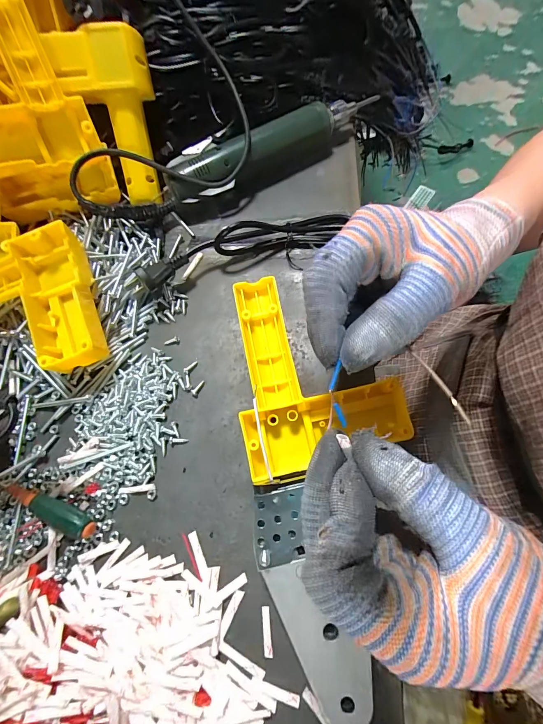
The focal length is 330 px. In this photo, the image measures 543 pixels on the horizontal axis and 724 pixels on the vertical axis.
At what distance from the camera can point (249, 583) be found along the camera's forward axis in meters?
0.219

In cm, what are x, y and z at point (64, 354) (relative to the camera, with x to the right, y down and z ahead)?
(-16.8, -0.6, 26.5)

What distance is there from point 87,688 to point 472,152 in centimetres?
190.1

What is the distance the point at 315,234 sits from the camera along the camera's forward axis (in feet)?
1.039

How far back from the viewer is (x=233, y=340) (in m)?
0.286

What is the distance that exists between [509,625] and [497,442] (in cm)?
18.3

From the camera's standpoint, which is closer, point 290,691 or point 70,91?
point 290,691

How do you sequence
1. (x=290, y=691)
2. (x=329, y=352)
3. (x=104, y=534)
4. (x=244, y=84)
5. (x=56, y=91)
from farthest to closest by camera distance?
(x=244, y=84) → (x=56, y=91) → (x=104, y=534) → (x=290, y=691) → (x=329, y=352)

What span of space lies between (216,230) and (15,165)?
0.173 m

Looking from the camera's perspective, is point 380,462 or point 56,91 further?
point 56,91

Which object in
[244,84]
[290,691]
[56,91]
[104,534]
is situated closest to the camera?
[290,691]

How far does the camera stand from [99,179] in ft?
1.054

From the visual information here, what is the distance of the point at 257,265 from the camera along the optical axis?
12.42 inches

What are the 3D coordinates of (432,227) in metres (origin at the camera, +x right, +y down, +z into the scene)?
(0.078, -0.065, 0.157)

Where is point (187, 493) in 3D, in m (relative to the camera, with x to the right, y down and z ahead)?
(-0.063, 0.099, 0.244)

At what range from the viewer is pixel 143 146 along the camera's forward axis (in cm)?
32.0

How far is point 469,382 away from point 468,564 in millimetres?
205

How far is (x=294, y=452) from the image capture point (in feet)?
0.811

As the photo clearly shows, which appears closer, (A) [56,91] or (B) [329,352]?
(B) [329,352]

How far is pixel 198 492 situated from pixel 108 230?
0.260m

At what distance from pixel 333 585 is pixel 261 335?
174 millimetres

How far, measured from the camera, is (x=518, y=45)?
5.753 ft

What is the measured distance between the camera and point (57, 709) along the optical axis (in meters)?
0.186
